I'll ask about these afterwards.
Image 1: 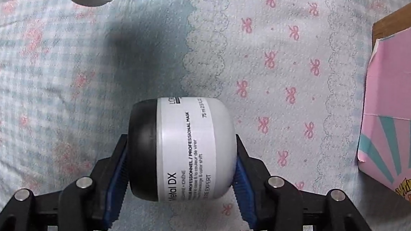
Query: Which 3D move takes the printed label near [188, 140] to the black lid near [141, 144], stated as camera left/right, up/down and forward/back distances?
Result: left by 0.8 in, then down by 0.1 in, then forward by 0.1 in
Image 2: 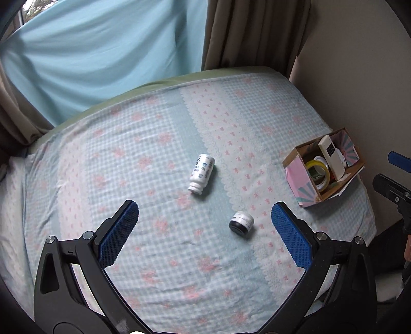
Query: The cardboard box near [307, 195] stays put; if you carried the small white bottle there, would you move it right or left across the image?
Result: right
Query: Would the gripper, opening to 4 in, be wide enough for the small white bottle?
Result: yes
